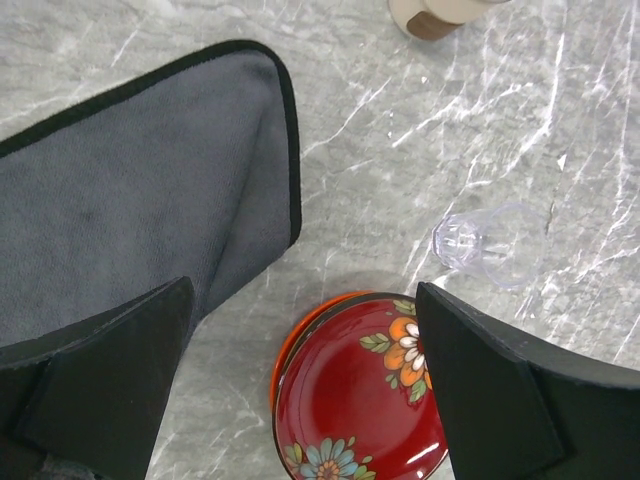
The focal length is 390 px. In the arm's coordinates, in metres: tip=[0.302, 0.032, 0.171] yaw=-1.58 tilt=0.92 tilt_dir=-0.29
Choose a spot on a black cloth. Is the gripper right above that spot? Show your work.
Black cloth: at (130, 220)
Going straight down, the gripper lands at: (244, 265)
Error right in the picture ≈ -0.076 m
Error up in the picture ≈ 0.030 m
Picture right, in the arm's axes = (cos(yaw), sin(yaw)) = (cos(-1.58), sin(-1.58)) = (-0.009, -1.000)
Picture up, in the arm's axes = (-sin(yaw), cos(yaw)) = (1.000, -0.009)
Move = error right * picture right + error up * picture up = -0.076 * (-0.009, -1.000) + 0.030 * (1.000, -0.009) = (0.031, 0.076) m
Target = tip + move = (0.302, 0.032) + (0.031, 0.076) = (0.333, 0.108) m
Length of the move = sqrt(0.031^2 + 0.076^2) = 0.082 m
Lined up (within 0.02 m)? 0.082 >= 0.02, so no
